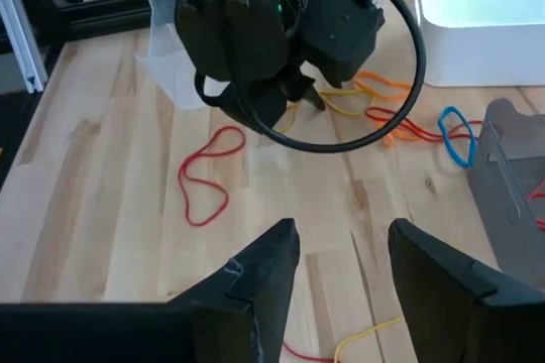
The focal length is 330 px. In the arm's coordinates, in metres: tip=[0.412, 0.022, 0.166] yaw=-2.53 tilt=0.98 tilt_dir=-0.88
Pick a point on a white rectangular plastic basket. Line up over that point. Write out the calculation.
White rectangular plastic basket: pixel (506, 41)
Where the gripper would land: (359, 334)
Gap right in the image: about 0.163 m
Gap up in the image: about 0.245 m
Image right, in the arm's axes = (cos(yaw), sin(yaw)) = (cos(-2.53), sin(-2.53)) = (-0.819, -0.574)
Image up, in the arm's axes = (-sin(yaw), cos(yaw)) = (0.574, -0.819)
Move = gap right * image right + gap up * image up = 0.163 * (-0.819, -0.574) + 0.245 * (0.574, -0.819) = (0.007, -0.294) m
Goal = tip + move = (0.412, 0.022) + (0.007, -0.294) = (0.419, -0.272) m
Length of the move = sqrt(0.007^2 + (-0.294)^2) = 0.294 m
Lined up before moving (within 0.02 m)? 0.294 >= 0.02, so no
